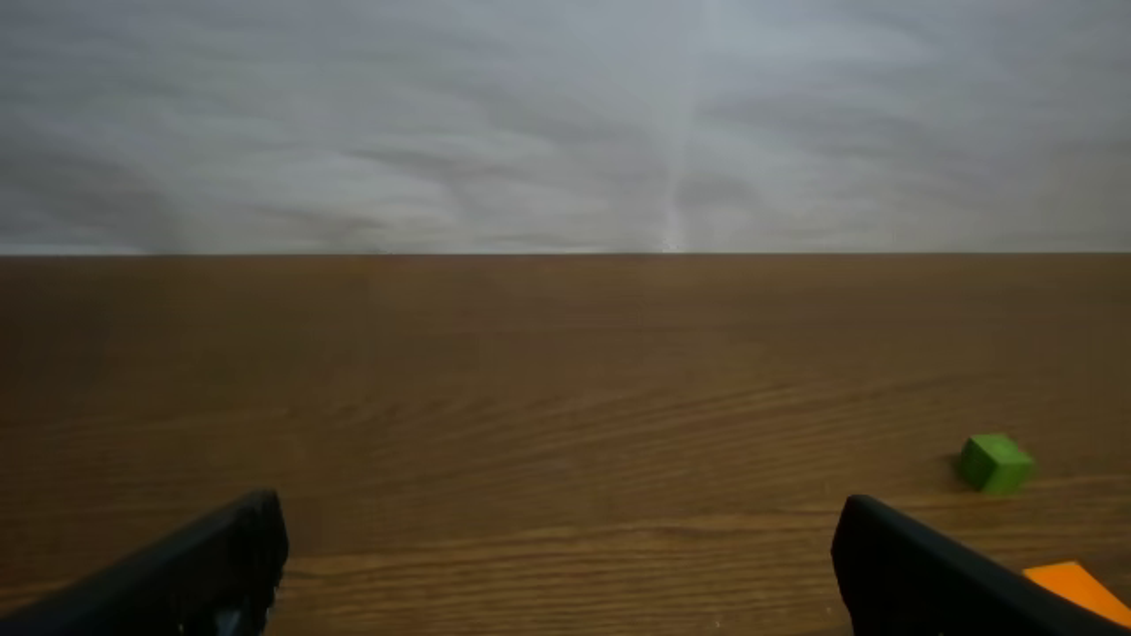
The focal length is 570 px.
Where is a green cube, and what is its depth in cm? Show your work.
Pixel: (995, 463)
Endpoints: (975, 488), (1011, 440)
Size in the image = sqrt((1011 - 975)^2 + (488 - 440)^2) = 60 px
Physical size: about 4.1 cm
Distance from the camera = focal length * physical size / size in the image = 570 * 4.1 / 60 = 39.0 cm
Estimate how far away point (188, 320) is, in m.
0.480
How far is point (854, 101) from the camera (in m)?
0.632
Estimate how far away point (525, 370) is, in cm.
45.0
